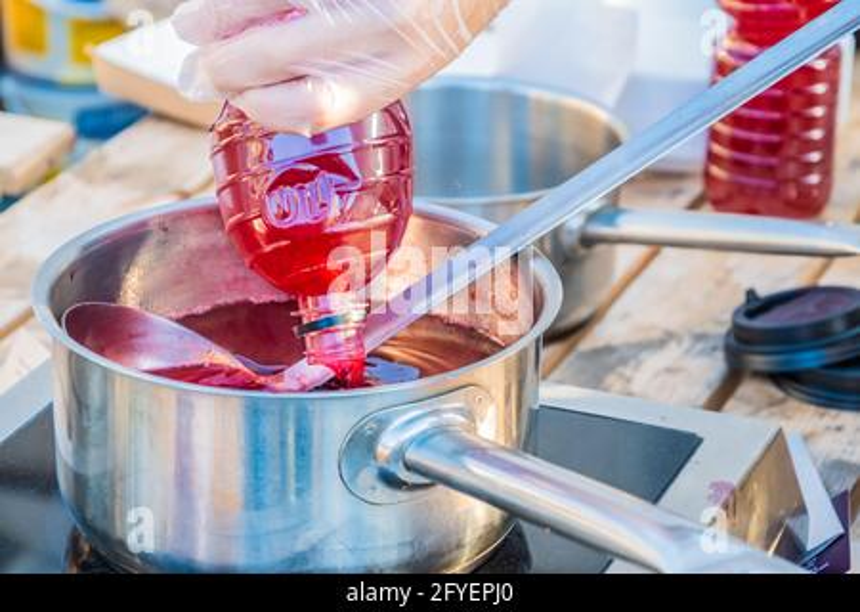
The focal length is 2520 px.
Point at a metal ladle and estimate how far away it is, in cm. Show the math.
Location: (174, 349)
Endpoints: (64, 318), (322, 383)
Size in pixels = √((322 - 64)² + (383 - 318)²) = 266 px
Actual size ≈ 10.6 cm
Depth = focal length · actual size / size in pixels = 2520 · 10.6 / 266 = 100.4 cm
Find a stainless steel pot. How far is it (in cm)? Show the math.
Location: (316, 442)
Endpoints: (58, 373), (786, 568)
Size in pixels = √((786 - 58)² + (568 - 373)²) = 754 px
Actual size ≈ 26.9 cm
Depth = focal length · actual size / size in pixels = 2520 · 26.9 / 754 = 89.9 cm
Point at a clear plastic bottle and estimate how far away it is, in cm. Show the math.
Location: (318, 218)
Endpoints: (301, 136), (354, 385)
Size in pixels = √((354 - 301)² + (385 - 136)²) = 255 px
Actual size ≈ 9.6 cm
Depth = focal length · actual size / size in pixels = 2520 · 9.6 / 255 = 94.9 cm
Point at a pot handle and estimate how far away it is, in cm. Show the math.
Location: (528, 488)
Endpoints: (356, 427), (795, 572)
Size in pixels = √((795 - 356)² + (572 - 427)²) = 462 px
Actual size ≈ 16.1 cm
Depth = focal length · actual size / size in pixels = 2520 · 16.1 / 462 = 87.8 cm
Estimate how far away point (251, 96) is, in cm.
92.6
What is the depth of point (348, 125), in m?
0.953
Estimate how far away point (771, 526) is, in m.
1.024
